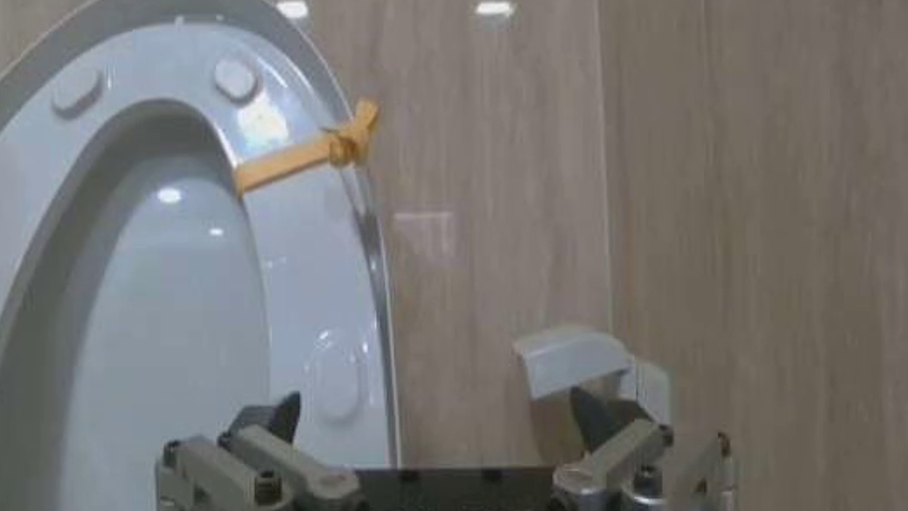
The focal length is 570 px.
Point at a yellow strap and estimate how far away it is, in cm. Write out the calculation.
Position in the image: (344, 147)
Opposite edges: (243, 195), (375, 124)
Size in pixels = sqrt((375 - 243)^2 + (195 - 124)^2) = 150 px
Actual size: about 10.7 cm
Distance from the camera = focal length * actual size / size in pixels = 570 * 10.7 / 150 = 40.7 cm
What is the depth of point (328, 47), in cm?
74.2
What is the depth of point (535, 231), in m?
0.712
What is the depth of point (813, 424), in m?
0.413
